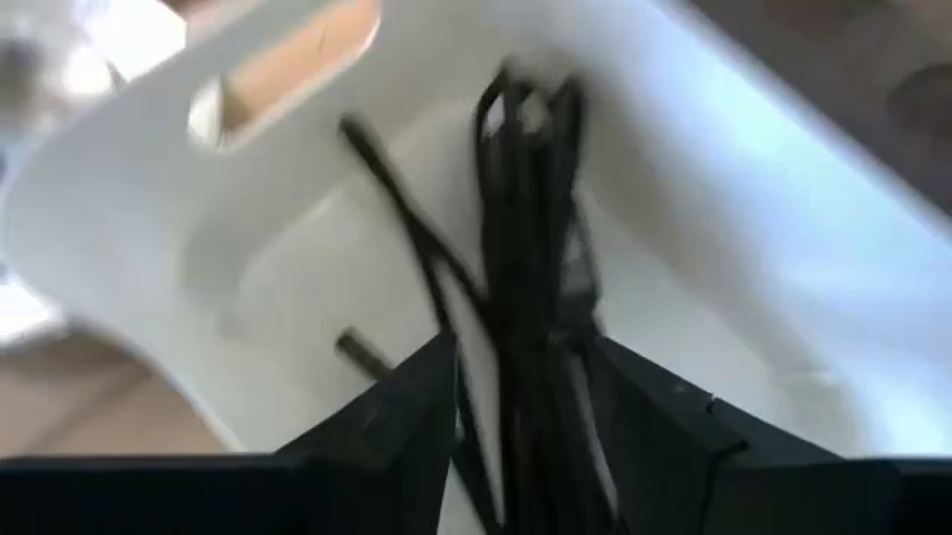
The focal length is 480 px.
Q1. How far in front of the end effector tip, along its axis, is the white bin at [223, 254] (meters)? Answer in a sentence.
A1. Ignoring sideways offset, the white bin is ahead of the fingertips along the gripper's axis by 0.046 meters.

Q2. how far to strafe and how far to raise or lower to aim at the white bin
Measure in meters. Answer in a sentence.
A2. Pointing the fingers straight at the white bin calls for a shift of 0.091 meters to the left and 0.009 meters up.

